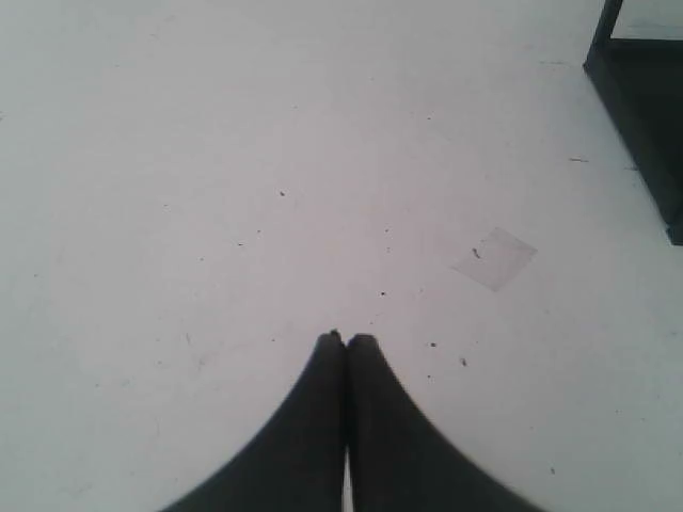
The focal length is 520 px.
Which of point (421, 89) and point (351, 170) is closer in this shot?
point (351, 170)

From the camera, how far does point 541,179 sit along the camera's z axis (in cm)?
38.9

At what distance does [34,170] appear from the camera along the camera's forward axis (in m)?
0.402

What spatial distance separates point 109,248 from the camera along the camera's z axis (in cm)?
34.4

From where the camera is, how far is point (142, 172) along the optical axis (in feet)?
1.311

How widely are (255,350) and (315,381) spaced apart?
198mm

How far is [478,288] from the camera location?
315 millimetres

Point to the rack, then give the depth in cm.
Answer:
(640,95), 44.7 cm

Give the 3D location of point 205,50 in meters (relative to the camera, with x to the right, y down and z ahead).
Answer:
(-0.134, -0.181, 0.527)

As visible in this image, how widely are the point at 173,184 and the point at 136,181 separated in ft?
0.093

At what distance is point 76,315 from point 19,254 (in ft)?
0.241

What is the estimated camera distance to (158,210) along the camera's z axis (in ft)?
1.209

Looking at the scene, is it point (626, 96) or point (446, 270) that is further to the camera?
point (626, 96)

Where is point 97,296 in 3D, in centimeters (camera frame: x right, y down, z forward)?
(-14.3, 3.8, 31.4)

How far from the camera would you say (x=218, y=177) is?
394 mm

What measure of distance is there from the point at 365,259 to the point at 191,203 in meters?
0.134

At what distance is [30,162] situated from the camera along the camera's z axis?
16.05 inches

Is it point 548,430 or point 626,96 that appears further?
point 626,96
